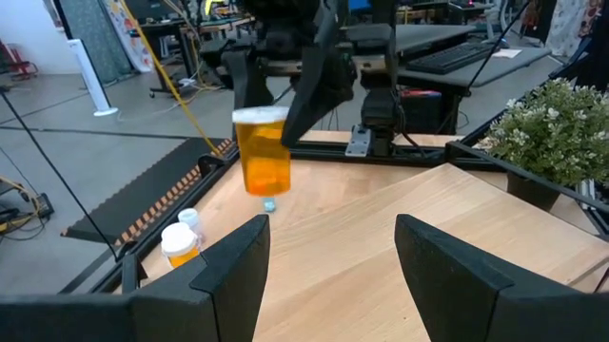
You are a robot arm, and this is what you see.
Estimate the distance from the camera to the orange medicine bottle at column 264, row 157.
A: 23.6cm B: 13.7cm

A

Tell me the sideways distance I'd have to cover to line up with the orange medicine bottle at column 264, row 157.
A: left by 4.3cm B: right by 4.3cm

A

